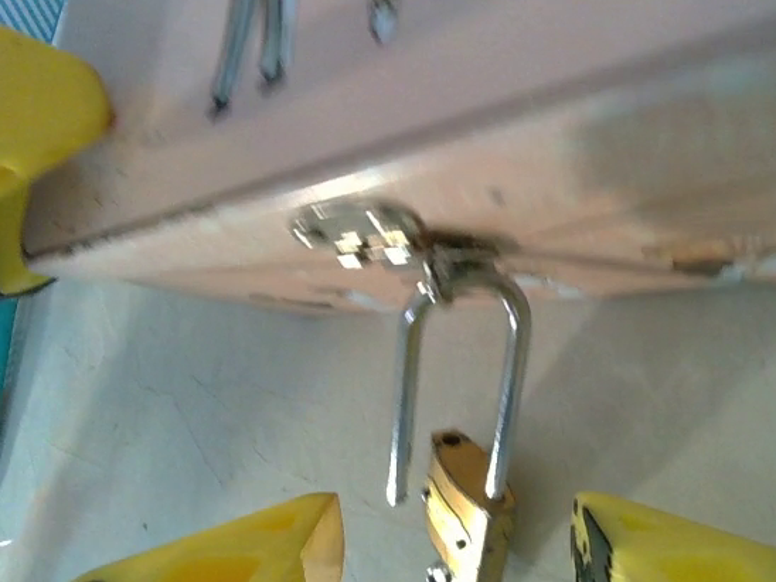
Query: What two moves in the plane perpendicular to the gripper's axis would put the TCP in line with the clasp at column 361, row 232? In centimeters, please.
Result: left 1.4 centimeters; up 4.6 centimeters
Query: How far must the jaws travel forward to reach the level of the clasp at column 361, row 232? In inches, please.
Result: 0.5 inches
